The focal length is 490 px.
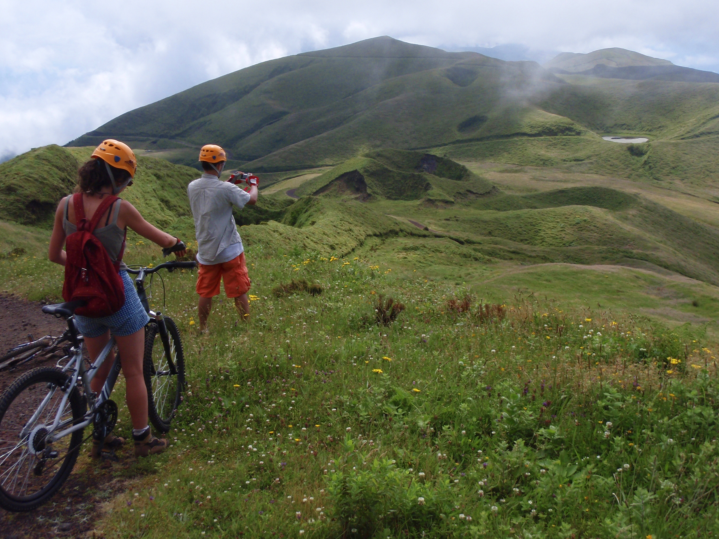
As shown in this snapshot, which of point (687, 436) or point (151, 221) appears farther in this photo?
point (151, 221)

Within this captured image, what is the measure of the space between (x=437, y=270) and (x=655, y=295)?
14114mm

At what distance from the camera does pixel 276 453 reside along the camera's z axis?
4.18 m

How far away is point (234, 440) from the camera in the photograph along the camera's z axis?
14.7ft

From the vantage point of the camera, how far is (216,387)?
210 inches

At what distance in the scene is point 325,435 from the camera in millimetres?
4518

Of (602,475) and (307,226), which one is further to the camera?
(307,226)

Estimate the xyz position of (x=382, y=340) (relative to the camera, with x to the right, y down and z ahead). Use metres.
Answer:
(0.32, 1.01, 6.93)

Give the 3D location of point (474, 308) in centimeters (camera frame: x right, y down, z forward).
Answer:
(212, 72, 914)

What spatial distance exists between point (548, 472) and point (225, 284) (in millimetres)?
4853

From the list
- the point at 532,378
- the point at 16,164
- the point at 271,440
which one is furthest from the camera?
the point at 16,164

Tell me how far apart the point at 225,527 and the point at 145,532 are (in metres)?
0.53

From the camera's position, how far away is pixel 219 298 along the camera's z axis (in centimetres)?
886

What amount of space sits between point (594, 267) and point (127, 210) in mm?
39762

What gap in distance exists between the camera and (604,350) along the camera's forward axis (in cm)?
669

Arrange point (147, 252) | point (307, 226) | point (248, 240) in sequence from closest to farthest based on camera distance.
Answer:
point (147, 252), point (248, 240), point (307, 226)

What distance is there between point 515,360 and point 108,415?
443cm

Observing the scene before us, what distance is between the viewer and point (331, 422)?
4.69 metres

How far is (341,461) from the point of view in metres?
3.80

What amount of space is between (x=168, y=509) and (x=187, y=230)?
54.0 ft

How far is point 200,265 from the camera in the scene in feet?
22.6

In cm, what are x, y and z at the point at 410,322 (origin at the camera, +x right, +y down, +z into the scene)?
(83, 87, 807)

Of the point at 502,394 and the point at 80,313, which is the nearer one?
the point at 80,313
